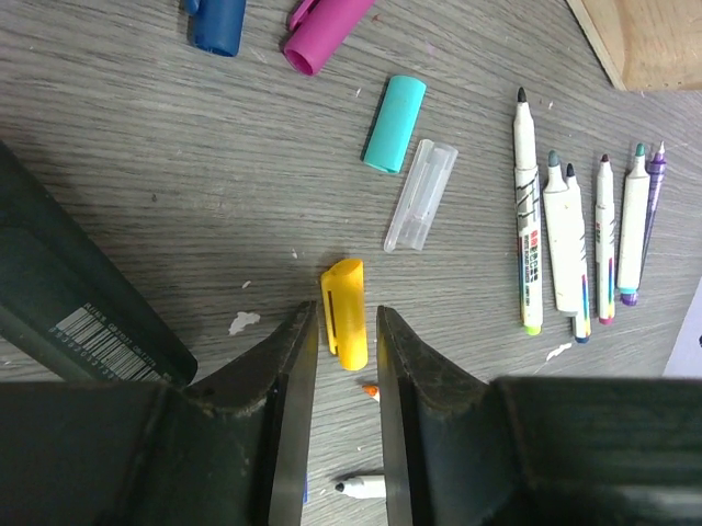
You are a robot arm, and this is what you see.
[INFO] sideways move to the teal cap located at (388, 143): 1.4 centimetres to the right.
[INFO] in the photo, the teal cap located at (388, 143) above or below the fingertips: Above.
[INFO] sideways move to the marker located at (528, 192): 8.3 centimetres to the right.
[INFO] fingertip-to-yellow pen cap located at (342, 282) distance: 1.3 centimetres.
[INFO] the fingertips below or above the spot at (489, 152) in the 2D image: Below.
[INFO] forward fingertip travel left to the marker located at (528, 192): 6.9 centimetres.
